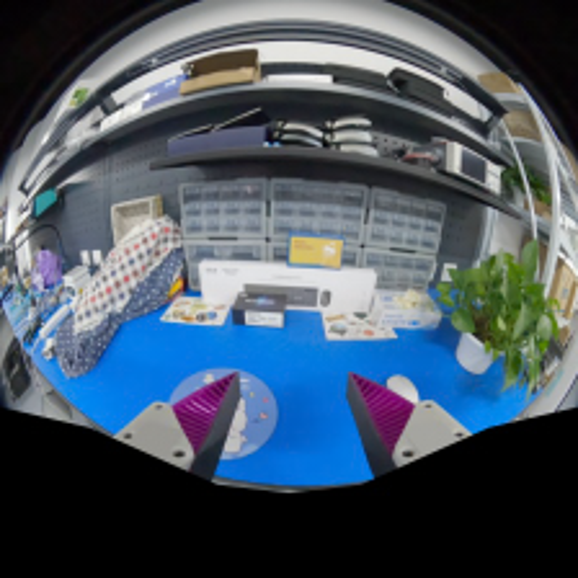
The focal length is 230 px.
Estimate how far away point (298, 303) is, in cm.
67.8
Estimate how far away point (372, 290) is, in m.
0.65
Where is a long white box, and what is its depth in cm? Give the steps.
Location: (352, 290)
Opposite edges: (201, 280), (373, 292)
Size in pixels = √((373 − 201)² + (292 − 280)²) = 172 px
Real size ≈ 52.9 cm
Distance = focal length × real size ÷ size in pixels = 230 × 52.9 ÷ 172 = 70.7 cm
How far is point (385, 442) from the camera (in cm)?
7.1
